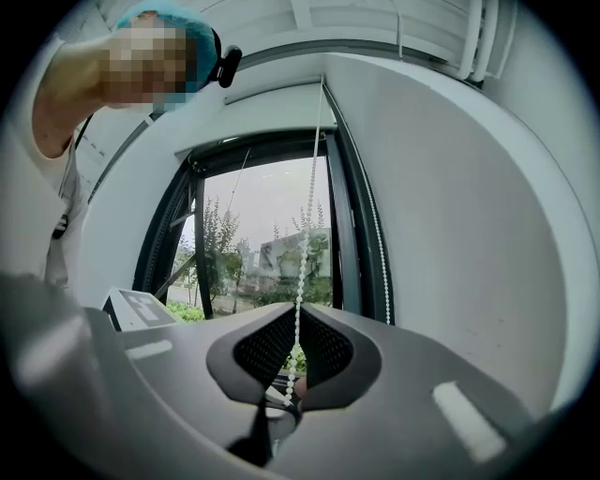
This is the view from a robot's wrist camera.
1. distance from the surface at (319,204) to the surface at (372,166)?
~28.1 centimeters
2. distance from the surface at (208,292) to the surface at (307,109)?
~96.2 centimeters
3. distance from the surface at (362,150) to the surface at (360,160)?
~2.7 centimeters
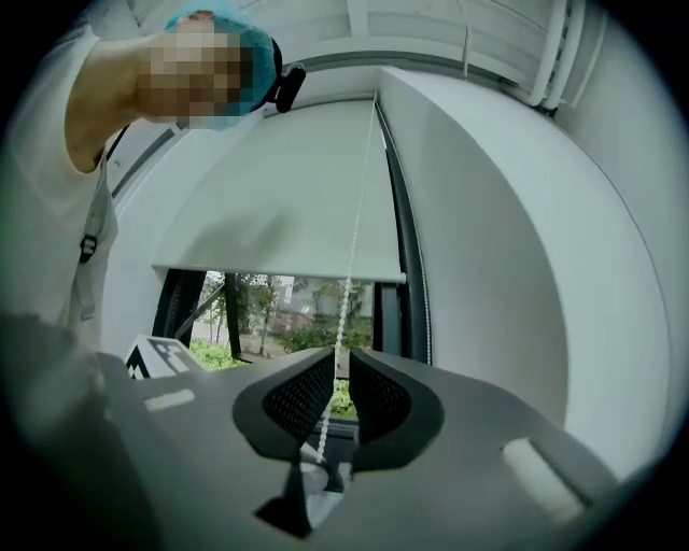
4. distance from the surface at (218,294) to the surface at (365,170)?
~73.9 centimeters
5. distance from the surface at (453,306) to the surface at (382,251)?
~19.3 centimeters
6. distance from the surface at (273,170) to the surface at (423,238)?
~49.9 centimeters
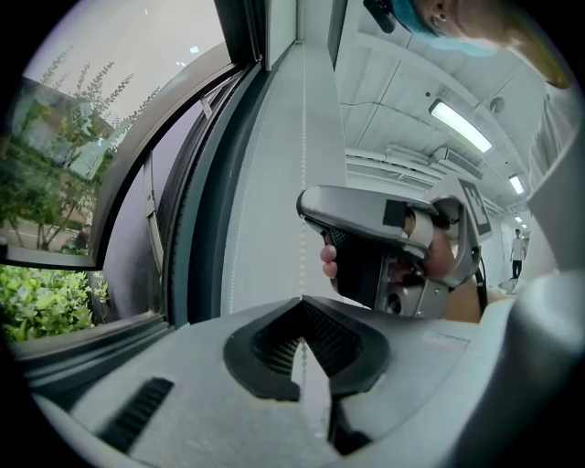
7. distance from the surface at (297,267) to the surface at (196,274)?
~17.5 centimeters
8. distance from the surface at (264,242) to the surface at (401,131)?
~217.0 centimeters
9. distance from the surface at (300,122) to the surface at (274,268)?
~34.8 centimeters
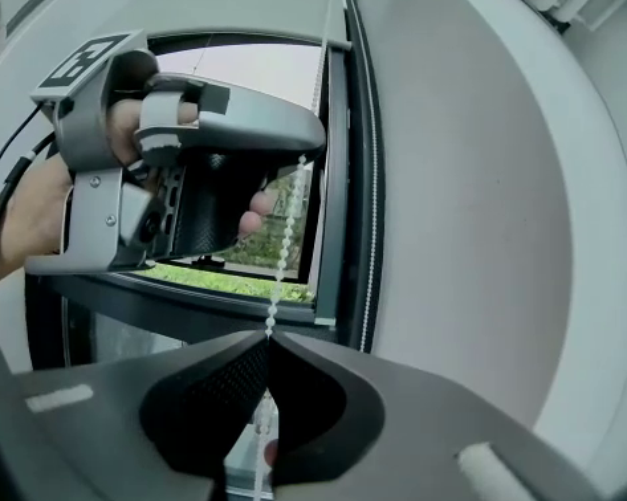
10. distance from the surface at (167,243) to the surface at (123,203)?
~4.5 centimeters
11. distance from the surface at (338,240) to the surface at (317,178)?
~30.5 centimeters
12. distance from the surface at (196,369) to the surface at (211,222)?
~9.3 centimeters
